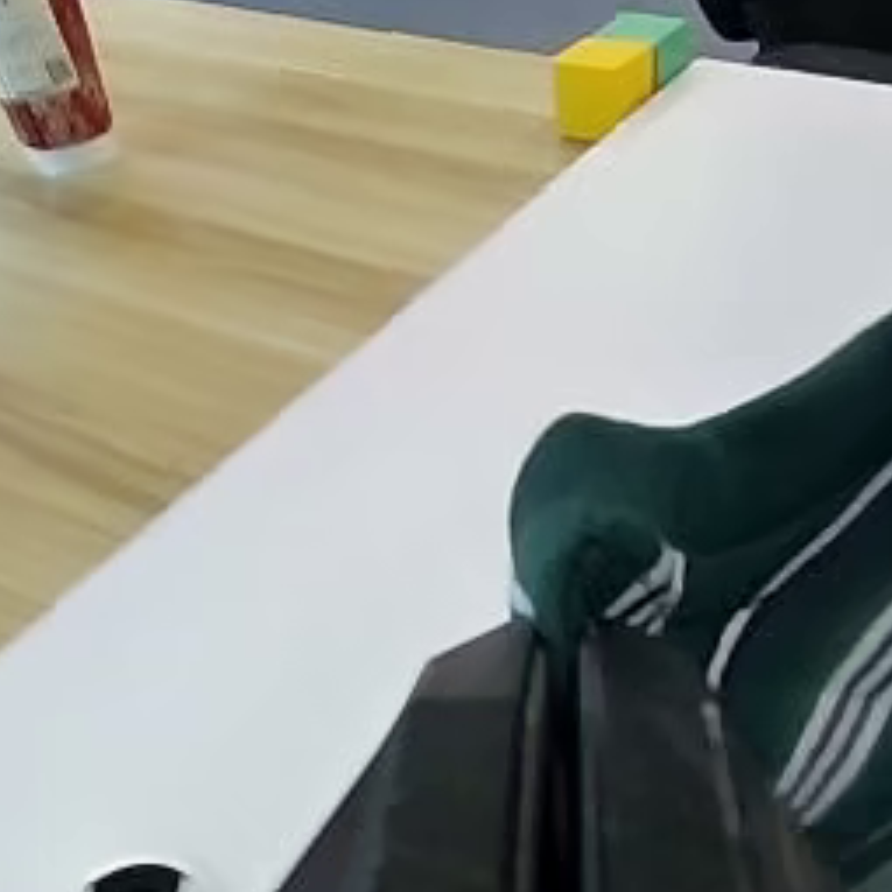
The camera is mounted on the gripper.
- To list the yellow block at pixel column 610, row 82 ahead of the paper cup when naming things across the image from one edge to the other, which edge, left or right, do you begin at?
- Right.
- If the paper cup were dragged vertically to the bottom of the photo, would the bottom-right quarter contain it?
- No.
